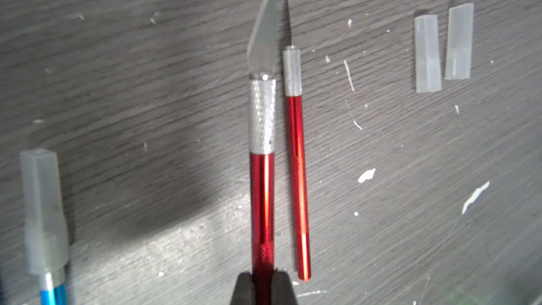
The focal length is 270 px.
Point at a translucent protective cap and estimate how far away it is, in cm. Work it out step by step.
Position in the image: (46, 221)
Opposite edges: (39, 149), (49, 271)
Size in the image = √((49 - 39)² + (271 - 149)²) = 122 px
Real size ≈ 4.1 cm
Depth = focal length × real size / size in the image = 270 × 4.1 / 122 = 9.1 cm
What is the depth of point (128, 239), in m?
0.11
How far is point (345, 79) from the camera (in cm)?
14.2
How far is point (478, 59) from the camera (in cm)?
18.0
